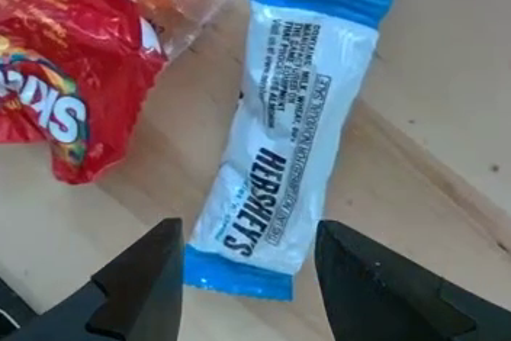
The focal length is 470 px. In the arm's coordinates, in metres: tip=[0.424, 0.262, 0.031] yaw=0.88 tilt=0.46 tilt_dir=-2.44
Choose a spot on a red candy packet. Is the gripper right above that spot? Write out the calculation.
Red candy packet: pixel (64, 54)
Where the gripper would land: (282, 224)
Offset right in the image ≈ -0.062 m
Offset up in the image ≈ 0.041 m
Image right, in the arm's axes = (cos(yaw), sin(yaw)) = (cos(0.88), sin(0.88)) = (0.637, 0.771)
Image up, in the arm's axes = (-sin(yaw), cos(yaw)) = (-0.771, 0.637)
Move = offset right × image right + offset up × image up = -0.062 × (0.637, 0.771) + 0.041 × (-0.771, 0.637) = (-0.071, -0.022) m
New position = tip + move = (0.424, 0.262) + (-0.071, -0.022) = (0.353, 0.240) m
Distance to move = √((-0.071)² + (-0.022)²) = 0.074 m
Lined up (within 0.02 m)? 0.074 ≥ 0.02, so no
